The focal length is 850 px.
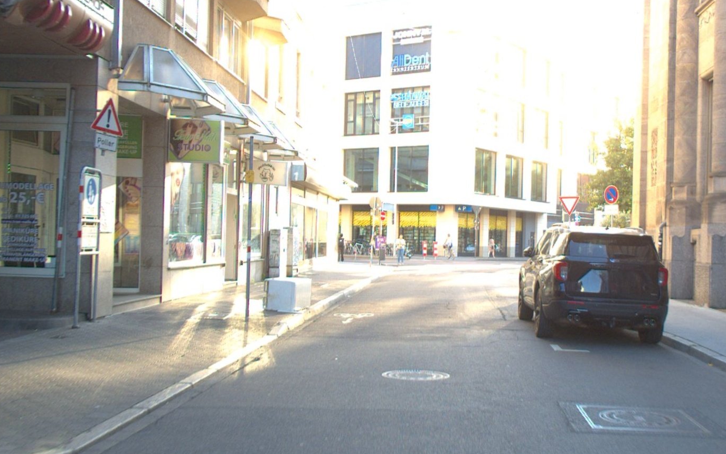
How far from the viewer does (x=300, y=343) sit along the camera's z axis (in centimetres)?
1231

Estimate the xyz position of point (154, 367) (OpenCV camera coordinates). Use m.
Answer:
(-2.37, 1.52, 9.90)

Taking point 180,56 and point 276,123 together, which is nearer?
point 180,56

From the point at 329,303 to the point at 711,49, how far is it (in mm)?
11087

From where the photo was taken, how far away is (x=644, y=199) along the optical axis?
82.3 feet

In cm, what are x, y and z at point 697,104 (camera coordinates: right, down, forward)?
(862, -301, 2145)

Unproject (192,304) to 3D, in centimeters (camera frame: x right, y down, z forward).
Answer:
(-319, 138, 1634)

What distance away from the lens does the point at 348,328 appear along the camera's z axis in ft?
46.8

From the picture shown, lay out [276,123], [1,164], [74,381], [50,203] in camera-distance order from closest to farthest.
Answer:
[74,381] < [1,164] < [50,203] < [276,123]

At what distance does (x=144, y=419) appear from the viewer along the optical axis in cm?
732

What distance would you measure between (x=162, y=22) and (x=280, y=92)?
12.1 metres

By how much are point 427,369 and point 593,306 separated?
3533 mm

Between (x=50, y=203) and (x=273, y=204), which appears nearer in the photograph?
(x=50, y=203)

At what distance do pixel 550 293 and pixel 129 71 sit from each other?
755 centimetres

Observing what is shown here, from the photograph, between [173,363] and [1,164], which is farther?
[1,164]

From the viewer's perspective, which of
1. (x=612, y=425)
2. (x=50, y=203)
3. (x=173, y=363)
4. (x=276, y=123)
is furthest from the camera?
(x=276, y=123)

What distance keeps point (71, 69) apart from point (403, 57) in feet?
178

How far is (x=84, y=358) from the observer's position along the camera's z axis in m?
10.1

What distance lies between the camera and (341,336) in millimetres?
13156

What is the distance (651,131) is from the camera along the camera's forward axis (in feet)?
81.7

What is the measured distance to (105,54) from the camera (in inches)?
529

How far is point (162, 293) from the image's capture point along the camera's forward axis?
1658 centimetres

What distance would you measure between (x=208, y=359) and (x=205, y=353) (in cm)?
45
